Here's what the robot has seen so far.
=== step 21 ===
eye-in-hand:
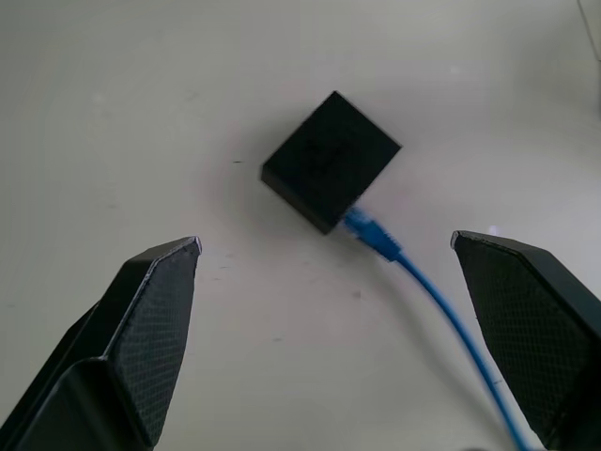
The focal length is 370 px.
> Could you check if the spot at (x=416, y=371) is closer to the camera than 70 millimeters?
No.
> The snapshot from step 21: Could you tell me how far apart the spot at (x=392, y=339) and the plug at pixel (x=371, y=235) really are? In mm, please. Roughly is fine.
51 millimeters.
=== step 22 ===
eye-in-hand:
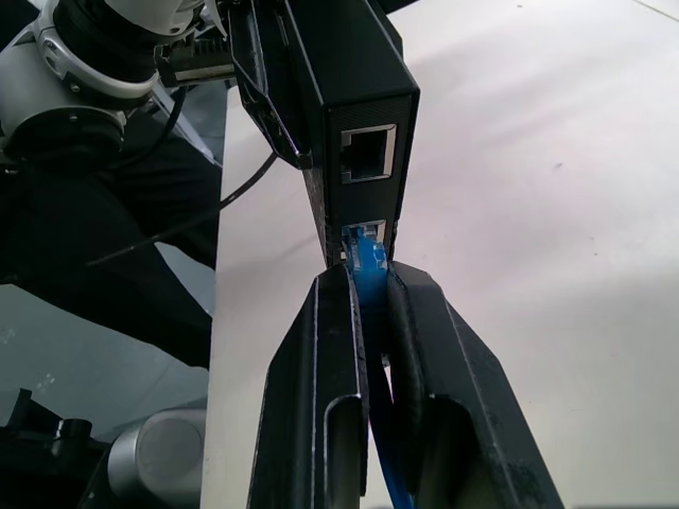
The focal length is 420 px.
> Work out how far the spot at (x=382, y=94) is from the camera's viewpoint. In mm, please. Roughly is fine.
75 millimeters.
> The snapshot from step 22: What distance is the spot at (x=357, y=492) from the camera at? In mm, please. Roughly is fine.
61 millimeters.
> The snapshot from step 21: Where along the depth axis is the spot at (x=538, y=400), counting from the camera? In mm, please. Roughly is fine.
67 millimeters.
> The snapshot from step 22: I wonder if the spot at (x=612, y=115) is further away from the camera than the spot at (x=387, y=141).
Yes.
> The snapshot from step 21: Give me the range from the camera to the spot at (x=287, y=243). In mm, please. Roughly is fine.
183 millimeters.
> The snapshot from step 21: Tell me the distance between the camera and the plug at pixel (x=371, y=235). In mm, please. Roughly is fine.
180 millimeters.
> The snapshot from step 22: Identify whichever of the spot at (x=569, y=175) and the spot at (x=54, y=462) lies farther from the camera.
The spot at (x=54, y=462).
